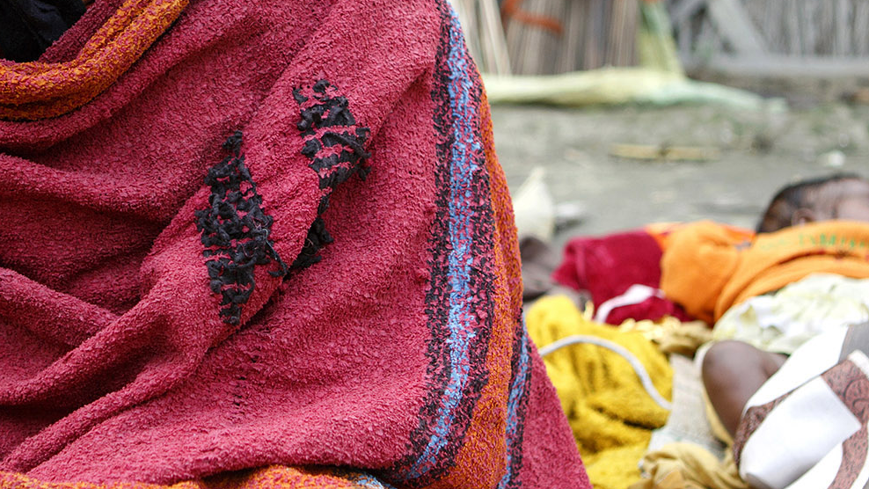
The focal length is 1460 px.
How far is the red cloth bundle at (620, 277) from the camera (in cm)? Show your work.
Endpoints: (565, 246), (687, 316)
Real span ≈ 31.0 cm
Span in the image = √((687 − 565)² + (316 − 246)²) = 141 px
Distance = focal length × real span ÷ span in the image = 1460 × 31.0 ÷ 141 = 321.0 cm
